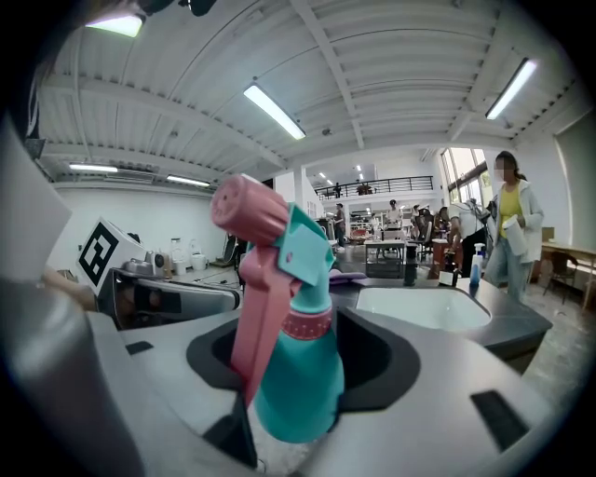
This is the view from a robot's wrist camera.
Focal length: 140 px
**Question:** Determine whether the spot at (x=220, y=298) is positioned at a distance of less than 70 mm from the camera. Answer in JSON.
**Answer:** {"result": false}

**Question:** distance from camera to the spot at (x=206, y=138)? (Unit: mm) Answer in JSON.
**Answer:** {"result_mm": 2007}

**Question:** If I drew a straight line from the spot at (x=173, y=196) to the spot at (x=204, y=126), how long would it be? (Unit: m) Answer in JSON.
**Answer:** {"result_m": 3.094}

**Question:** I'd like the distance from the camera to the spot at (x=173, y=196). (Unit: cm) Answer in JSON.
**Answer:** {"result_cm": 337.6}

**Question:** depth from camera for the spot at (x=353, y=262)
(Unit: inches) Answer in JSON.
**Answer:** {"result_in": 117.7}

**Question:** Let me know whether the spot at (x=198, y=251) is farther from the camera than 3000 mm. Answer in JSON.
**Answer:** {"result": true}

